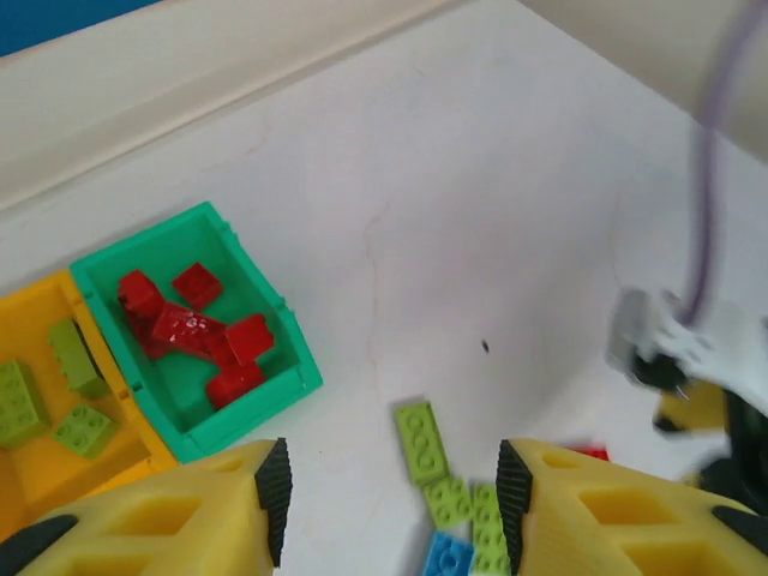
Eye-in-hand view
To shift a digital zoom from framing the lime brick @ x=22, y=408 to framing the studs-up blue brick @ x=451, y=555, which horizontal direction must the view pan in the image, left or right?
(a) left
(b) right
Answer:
(b)
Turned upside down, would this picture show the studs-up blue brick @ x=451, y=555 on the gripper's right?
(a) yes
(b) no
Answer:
(b)
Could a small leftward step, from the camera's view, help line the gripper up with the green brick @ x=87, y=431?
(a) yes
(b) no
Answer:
(a)
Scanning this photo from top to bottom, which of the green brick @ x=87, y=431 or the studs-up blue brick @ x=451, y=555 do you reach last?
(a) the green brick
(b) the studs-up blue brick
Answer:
(b)
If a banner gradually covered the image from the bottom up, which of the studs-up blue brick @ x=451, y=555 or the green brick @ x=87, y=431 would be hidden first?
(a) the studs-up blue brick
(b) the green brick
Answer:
(a)
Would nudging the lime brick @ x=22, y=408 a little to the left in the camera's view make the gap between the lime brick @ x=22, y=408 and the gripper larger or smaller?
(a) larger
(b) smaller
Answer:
(a)
